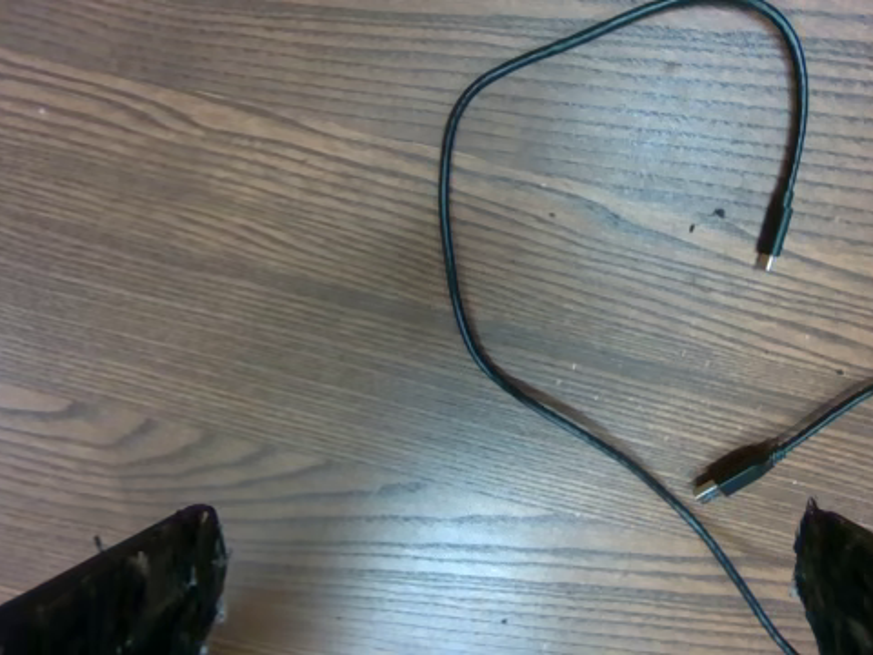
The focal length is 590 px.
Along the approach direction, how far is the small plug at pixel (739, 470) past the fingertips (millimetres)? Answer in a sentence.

Looking down the gripper's axis, the fingertips are behind the small plug at pixel (739, 470) by 164 mm.

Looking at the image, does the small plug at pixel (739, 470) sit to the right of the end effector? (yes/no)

Yes

